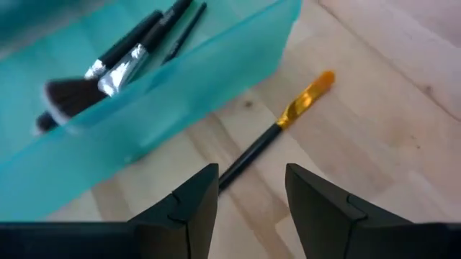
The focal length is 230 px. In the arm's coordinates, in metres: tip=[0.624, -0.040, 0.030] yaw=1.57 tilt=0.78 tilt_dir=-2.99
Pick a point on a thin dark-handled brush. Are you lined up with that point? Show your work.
Thin dark-handled brush: at (253, 150)
Spot straight below the gripper: (258, 187)
Gap right in the picture ~ -0.002 m
Gap up in the picture ~ 0.023 m
Picture right, in the arm's axes = (cos(yaw), sin(yaw)) = (cos(1.57), sin(1.57)) = (0.001, 1.000)
Picture up, in the arm's axes = (-sin(yaw), cos(yaw)) = (-1.000, 0.001)
Move = gap right * picture right + gap up * picture up = -0.002 * (0.001, 1.000) + 0.023 * (-1.000, 0.001) = (-0.023, -0.002) m
Goal = tip + move = (0.624, -0.040) + (-0.023, -0.002) = (0.601, -0.042) m
Length of the move = sqrt((-0.023)**2 + (-0.002)**2) = 0.023 m
Lined up (within 0.02 m)? 0.023 >= 0.02, so no
